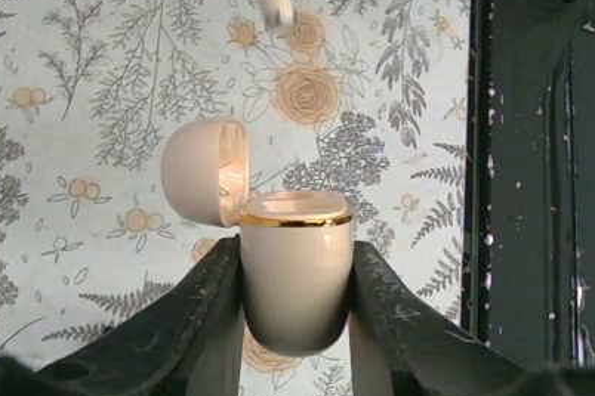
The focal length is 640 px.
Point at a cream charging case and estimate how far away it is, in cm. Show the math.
Pixel: (295, 220)
Endpoints: (204, 119), (339, 331)
Size in pixels = √((339 − 204)² + (331 − 119)²) = 251 px
True size ≈ 4.9 cm
Depth = focal length × true size / size in pixels = 640 × 4.9 / 251 = 12.5 cm
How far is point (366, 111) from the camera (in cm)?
40.3
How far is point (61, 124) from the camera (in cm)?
35.8
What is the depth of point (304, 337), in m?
0.120
